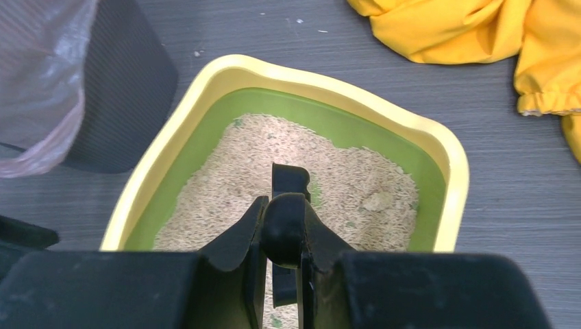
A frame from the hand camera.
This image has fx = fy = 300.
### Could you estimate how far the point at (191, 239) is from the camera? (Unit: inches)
Roughly 12.7 inches from the viewpoint.

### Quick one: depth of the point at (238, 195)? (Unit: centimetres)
33.9 centimetres, roughly.

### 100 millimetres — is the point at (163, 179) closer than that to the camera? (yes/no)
no

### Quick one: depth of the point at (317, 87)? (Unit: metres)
Depth: 0.244 metres.

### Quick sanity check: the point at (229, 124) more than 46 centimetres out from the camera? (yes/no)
no

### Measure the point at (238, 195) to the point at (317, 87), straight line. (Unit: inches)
Roughly 6.2 inches in a straight line.

